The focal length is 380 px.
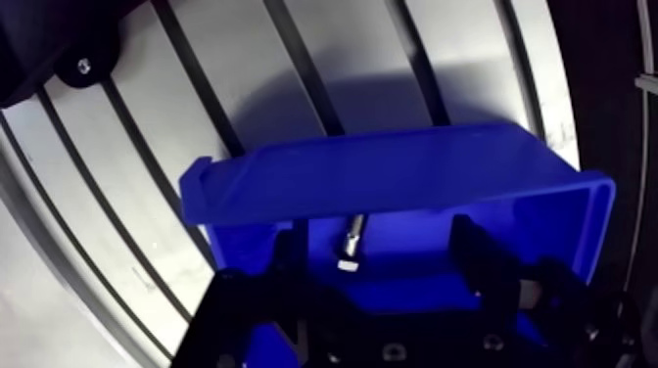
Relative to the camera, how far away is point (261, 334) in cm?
18.8

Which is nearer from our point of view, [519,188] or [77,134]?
[519,188]

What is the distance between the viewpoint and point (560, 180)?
0.359 ft

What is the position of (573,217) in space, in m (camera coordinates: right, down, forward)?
(0.103, 0.012, 0.124)

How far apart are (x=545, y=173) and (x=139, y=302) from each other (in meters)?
0.265

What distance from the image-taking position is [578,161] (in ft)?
0.574

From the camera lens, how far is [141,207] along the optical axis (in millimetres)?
209

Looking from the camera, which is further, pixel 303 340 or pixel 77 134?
pixel 77 134

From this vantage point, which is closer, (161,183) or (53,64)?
(53,64)

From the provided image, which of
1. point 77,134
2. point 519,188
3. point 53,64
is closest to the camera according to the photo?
point 519,188

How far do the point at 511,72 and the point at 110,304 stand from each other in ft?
1.025

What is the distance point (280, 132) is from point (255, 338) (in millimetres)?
108

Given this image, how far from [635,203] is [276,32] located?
5.607 ft

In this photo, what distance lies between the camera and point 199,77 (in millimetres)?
178

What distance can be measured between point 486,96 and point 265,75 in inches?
4.20

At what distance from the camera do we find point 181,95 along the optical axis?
17.8cm

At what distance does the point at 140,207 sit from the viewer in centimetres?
20.9

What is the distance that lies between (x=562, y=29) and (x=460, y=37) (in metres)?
1.137

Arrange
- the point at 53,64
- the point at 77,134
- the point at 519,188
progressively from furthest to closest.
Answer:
the point at 77,134 > the point at 53,64 > the point at 519,188

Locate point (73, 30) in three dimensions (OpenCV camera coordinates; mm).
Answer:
(-123, -80, 150)

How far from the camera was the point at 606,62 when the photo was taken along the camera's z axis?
3.096ft

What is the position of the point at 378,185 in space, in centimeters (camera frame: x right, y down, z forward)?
(2.1, -0.1, 12.6)

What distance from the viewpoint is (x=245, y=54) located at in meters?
0.167
